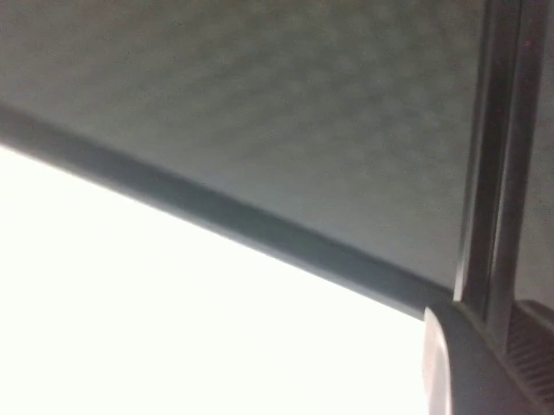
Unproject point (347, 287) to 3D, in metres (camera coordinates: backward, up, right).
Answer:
(-0.234, -0.036, 0.031)

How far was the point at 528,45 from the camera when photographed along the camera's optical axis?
0.324 feet

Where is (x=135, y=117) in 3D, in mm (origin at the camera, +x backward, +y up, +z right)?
(-227, 39, -61)

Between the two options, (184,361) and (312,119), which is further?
(184,361)

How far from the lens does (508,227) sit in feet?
0.35

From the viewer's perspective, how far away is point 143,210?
0.807 ft

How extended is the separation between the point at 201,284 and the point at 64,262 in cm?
7.4

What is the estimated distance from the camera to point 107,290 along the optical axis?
0.27m

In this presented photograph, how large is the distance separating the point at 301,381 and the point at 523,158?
0.616ft

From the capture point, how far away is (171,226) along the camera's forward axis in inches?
9.68

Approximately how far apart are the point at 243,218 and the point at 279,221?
1.7 centimetres

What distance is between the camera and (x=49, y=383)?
29.9 cm

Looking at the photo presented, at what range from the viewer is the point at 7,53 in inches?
8.92

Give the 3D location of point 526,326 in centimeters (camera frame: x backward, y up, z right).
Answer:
(-10.9, -2.5, 5.1)

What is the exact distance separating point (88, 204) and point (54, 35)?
0.254 ft

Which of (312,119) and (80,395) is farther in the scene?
(80,395)

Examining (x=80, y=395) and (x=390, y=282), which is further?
(x=80, y=395)

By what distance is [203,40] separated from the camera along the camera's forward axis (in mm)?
210

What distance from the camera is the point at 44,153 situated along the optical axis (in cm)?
24.2

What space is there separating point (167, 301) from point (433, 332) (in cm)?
17.0

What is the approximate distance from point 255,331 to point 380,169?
102 mm
